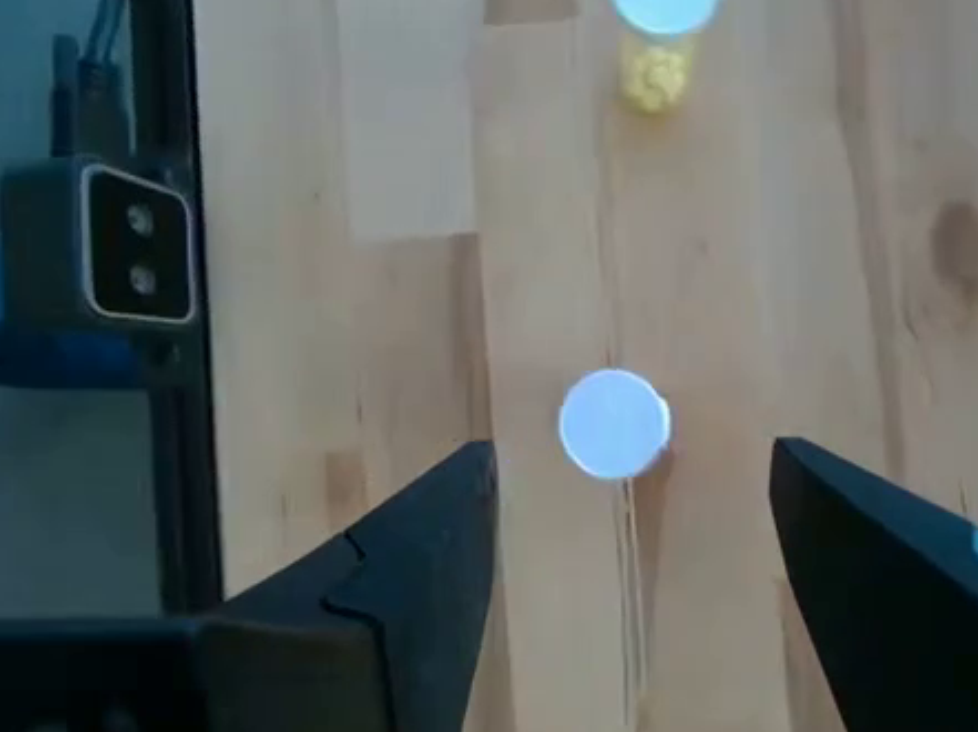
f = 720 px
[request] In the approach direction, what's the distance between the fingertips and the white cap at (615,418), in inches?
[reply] 2.4 in
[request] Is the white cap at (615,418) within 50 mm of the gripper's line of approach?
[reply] yep
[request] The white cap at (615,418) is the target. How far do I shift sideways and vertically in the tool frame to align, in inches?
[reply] left 0.1 in and down 0.9 in
